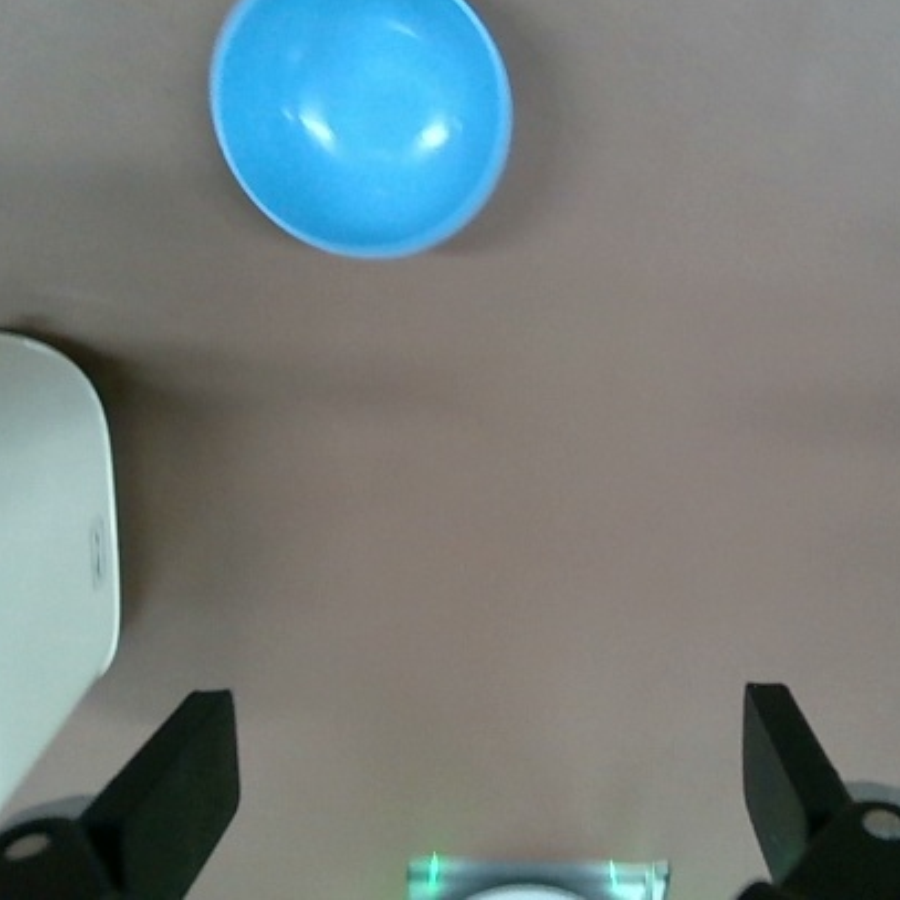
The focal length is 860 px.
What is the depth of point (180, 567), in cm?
53.3
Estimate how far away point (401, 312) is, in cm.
48.3
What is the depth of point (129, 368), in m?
0.487
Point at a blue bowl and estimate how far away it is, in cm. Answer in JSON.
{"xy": [361, 98], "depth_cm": 43.3}
